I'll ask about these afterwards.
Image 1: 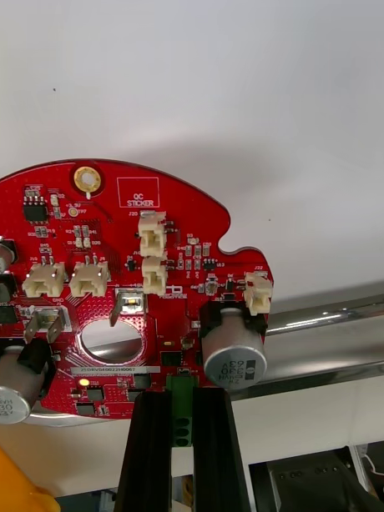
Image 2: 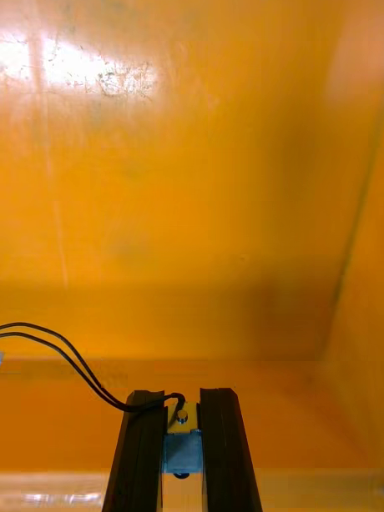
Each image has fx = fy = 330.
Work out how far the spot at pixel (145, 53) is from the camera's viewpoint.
5.1 in.
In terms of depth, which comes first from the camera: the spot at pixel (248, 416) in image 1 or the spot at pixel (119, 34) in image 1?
The spot at pixel (119, 34) in image 1.
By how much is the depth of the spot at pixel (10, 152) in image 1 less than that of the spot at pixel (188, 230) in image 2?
2.0 in.
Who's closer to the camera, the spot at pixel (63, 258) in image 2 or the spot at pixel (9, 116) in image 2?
The spot at pixel (9, 116) in image 2.
